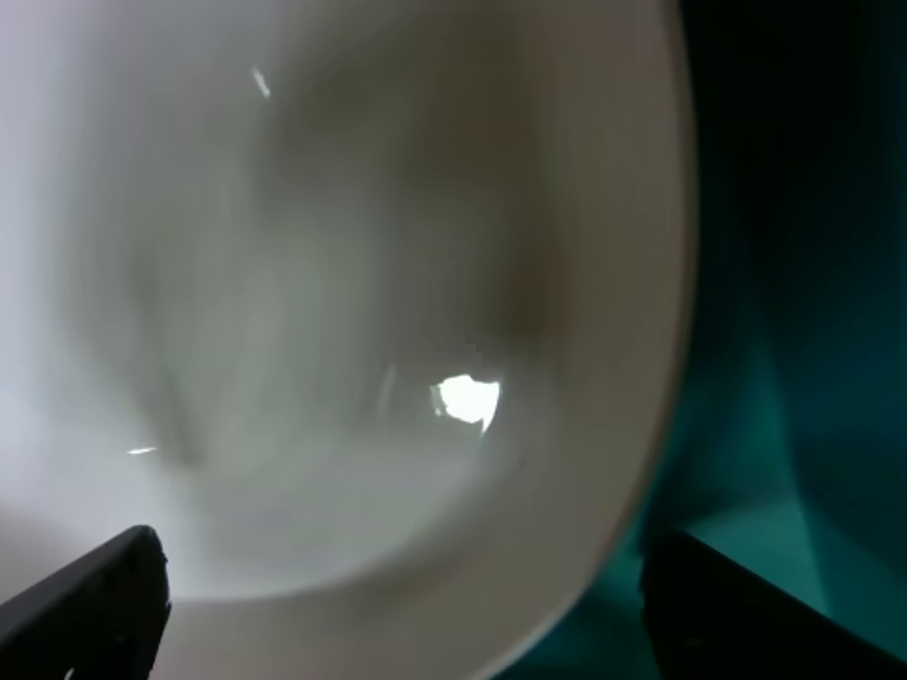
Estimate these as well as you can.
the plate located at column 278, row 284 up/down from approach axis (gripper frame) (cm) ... up: 3.8
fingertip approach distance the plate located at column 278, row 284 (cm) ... 2.2
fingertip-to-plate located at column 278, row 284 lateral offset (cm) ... left: 2.0
